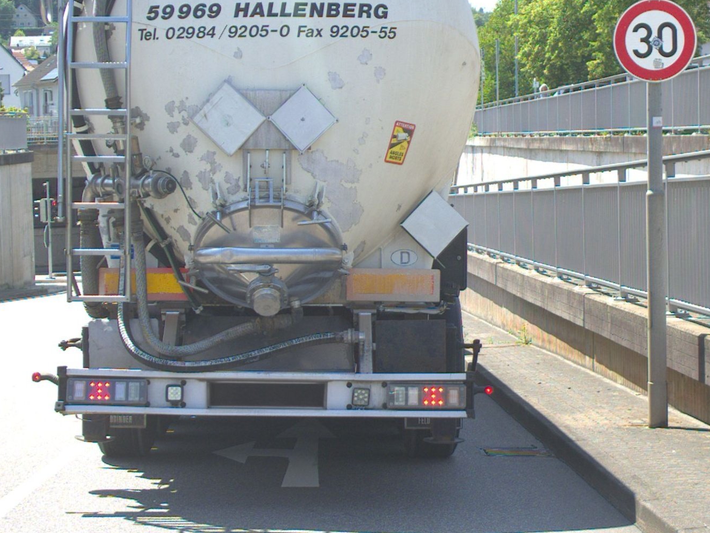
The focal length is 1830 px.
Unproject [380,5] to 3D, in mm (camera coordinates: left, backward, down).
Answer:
(-143, -10197, -1443)

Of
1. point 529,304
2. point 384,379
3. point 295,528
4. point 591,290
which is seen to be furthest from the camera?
point 529,304

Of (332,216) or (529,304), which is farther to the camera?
(529,304)

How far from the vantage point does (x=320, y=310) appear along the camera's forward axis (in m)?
10.8

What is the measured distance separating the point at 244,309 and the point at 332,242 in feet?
2.90

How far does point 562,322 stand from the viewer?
75.3ft

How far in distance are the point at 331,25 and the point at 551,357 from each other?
11.9m

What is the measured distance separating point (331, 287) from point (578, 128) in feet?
130

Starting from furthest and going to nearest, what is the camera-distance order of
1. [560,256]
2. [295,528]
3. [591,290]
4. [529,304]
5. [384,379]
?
[529,304]
[560,256]
[591,290]
[384,379]
[295,528]

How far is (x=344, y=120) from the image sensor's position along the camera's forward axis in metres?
10.00

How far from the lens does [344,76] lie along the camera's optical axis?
10.2m

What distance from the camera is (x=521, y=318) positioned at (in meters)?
28.2

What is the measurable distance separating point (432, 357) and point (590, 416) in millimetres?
4552

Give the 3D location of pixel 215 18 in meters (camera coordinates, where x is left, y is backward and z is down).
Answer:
(0.77, -10.10, -1.35)

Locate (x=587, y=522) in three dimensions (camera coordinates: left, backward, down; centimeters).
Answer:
(-129, -1014, 140)

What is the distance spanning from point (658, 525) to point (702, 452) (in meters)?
2.52

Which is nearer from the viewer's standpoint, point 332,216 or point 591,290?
point 332,216

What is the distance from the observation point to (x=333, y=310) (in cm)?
1081

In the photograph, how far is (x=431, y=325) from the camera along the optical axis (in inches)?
423

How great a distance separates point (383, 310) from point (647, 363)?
6217 mm

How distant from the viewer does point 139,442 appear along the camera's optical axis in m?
12.3

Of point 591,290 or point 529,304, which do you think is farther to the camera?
point 529,304

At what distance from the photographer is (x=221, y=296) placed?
422 inches
